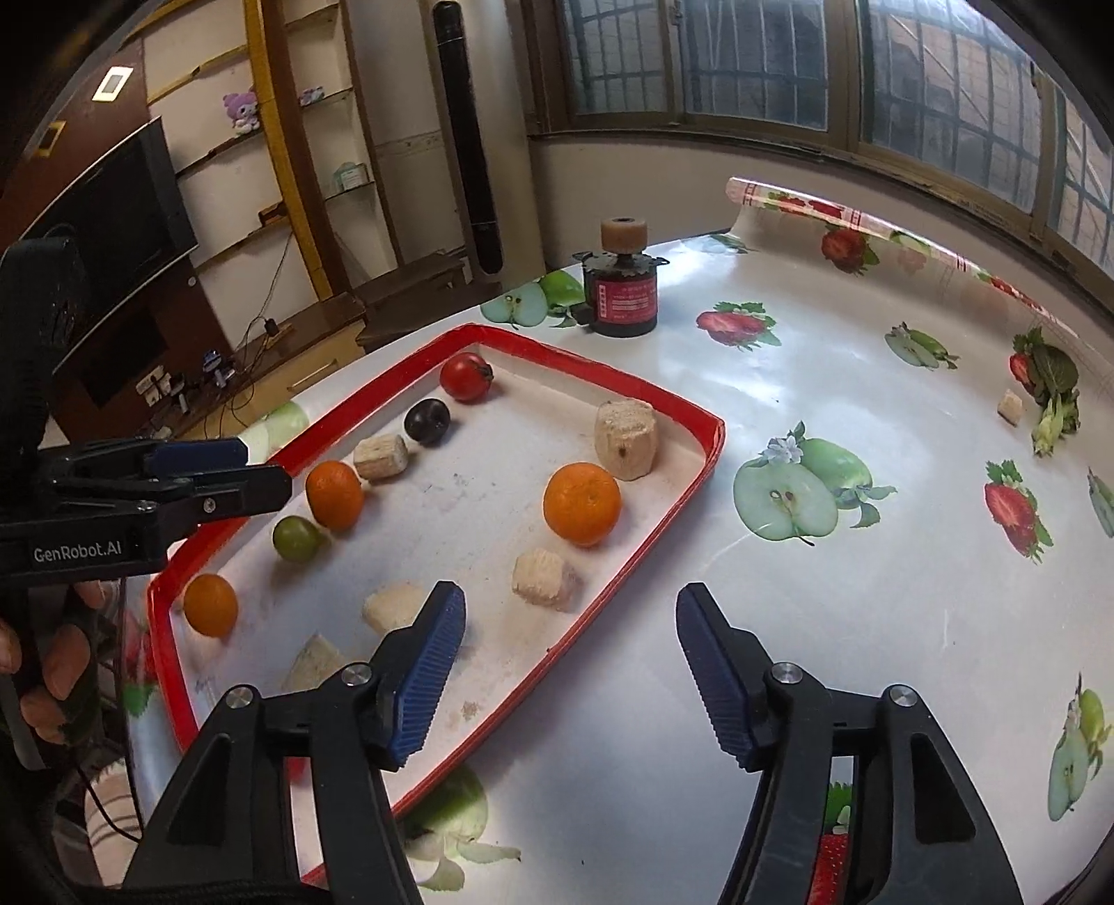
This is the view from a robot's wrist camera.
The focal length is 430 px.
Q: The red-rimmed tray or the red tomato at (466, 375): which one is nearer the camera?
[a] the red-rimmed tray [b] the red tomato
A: a
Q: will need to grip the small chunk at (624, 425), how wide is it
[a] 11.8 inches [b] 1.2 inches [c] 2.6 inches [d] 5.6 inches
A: b
